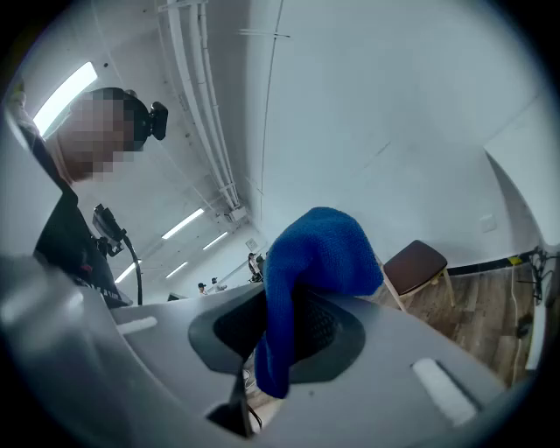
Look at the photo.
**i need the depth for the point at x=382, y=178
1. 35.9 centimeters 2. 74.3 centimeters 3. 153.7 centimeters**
2

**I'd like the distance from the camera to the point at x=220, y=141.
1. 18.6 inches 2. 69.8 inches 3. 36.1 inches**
2

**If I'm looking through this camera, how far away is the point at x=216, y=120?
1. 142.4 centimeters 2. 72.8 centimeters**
1

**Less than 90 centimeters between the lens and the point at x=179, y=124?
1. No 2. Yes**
1

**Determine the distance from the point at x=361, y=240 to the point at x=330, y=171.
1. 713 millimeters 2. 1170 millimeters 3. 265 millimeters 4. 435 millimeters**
2

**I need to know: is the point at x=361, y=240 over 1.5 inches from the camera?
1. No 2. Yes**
2

